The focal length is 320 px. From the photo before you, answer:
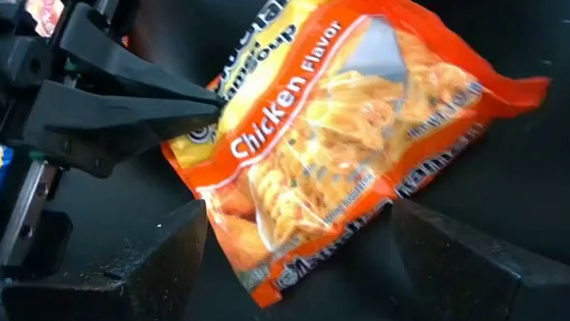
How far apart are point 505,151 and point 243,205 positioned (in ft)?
0.338

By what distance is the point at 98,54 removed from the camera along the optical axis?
0.152 meters

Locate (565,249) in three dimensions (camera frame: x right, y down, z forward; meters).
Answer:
(0.090, 0.029, 0.104)

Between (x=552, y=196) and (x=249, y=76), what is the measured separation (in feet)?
0.408

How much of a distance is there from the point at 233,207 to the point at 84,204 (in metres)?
0.165

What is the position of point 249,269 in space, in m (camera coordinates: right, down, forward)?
(-0.015, 0.045, 0.131)

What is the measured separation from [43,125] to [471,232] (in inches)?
6.55

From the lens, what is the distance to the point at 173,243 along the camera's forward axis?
77 mm

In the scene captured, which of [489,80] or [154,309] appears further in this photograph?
[489,80]

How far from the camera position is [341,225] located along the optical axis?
117mm

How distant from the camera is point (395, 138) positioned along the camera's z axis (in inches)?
4.52

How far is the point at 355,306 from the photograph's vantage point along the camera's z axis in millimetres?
129

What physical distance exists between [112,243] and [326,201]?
16.7cm

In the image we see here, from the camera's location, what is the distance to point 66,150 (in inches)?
5.64

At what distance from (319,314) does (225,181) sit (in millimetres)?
70

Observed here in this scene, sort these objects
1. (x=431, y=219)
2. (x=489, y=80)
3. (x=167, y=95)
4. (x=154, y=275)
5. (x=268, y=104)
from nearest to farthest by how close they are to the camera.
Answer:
1. (x=154, y=275)
2. (x=431, y=219)
3. (x=489, y=80)
4. (x=268, y=104)
5. (x=167, y=95)

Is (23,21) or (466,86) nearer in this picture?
(466,86)

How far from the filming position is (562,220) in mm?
106

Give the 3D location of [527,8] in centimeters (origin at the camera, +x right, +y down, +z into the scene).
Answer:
(9.6, -6.0, 12.8)

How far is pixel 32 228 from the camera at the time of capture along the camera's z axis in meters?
0.143

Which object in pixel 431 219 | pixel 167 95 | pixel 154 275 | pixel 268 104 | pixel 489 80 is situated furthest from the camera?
pixel 167 95

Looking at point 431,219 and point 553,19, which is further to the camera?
point 553,19

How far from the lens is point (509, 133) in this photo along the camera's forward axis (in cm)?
11.9
